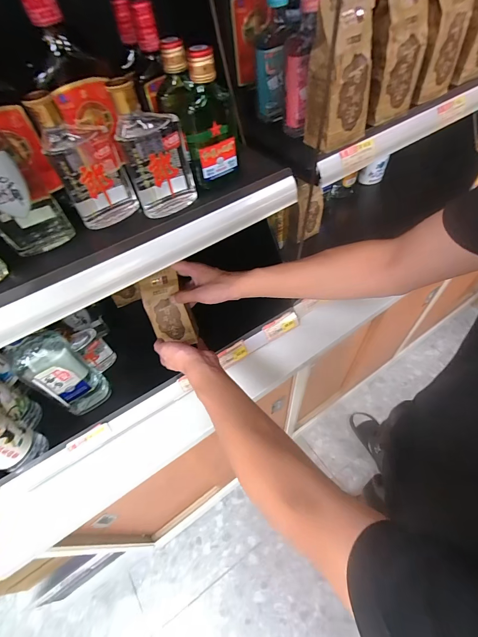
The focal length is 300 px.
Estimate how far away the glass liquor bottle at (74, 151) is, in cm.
32.4
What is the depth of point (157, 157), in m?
0.30
